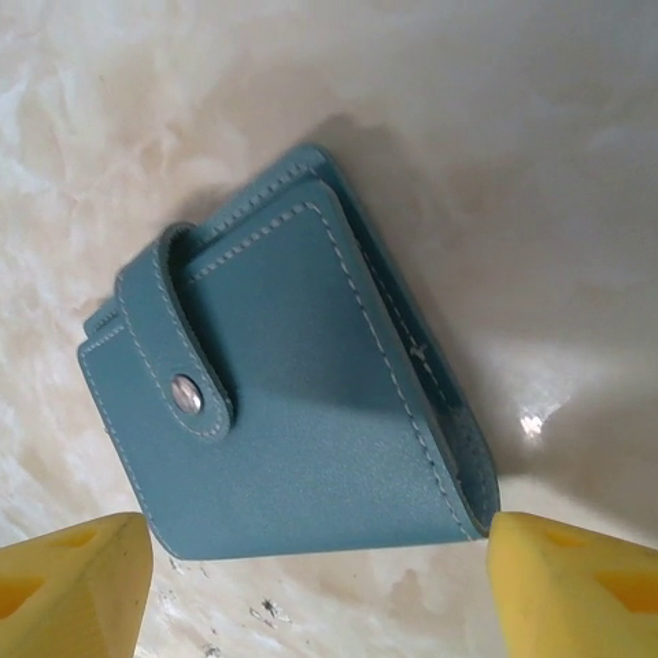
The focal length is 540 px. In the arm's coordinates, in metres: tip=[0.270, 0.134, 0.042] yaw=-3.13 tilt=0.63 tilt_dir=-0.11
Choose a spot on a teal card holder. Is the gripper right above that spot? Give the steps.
Teal card holder: at (291, 413)
Spot straight below the gripper: (360, 498)
Gap right in the picture ~ -0.017 m
Gap up in the picture ~ 0.013 m
Picture right, in the arm's axes = (cos(yaw), sin(yaw)) = (cos(-3.13), sin(-3.13)) = (-1.000, -0.012)
Picture up, in the arm's axes = (-sin(yaw), cos(yaw)) = (0.012, -1.000)
Move = gap right * picture right + gap up * picture up = -0.017 * (-1.000, -0.012) + 0.013 * (0.012, -1.000) = (0.017, -0.013) m
New position = tip + move = (0.270, 0.134) + (0.017, -0.013) = (0.287, 0.121) m
Distance to move = sqrt(0.017**2 + (-0.013)**2) = 0.021 m
Lined up (within 0.02 m)? 0.021 >= 0.02, so no
